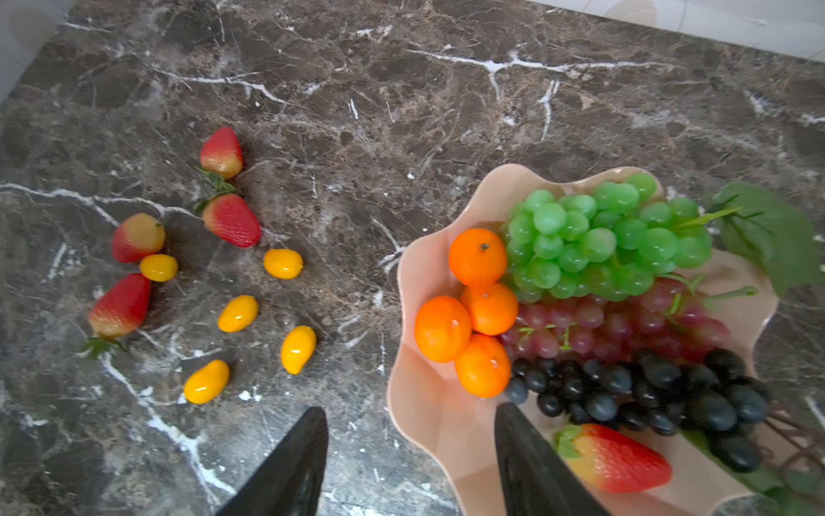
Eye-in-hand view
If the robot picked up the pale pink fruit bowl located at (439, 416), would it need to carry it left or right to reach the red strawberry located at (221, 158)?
left
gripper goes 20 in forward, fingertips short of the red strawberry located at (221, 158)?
no
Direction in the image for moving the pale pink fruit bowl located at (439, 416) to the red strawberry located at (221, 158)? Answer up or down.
up
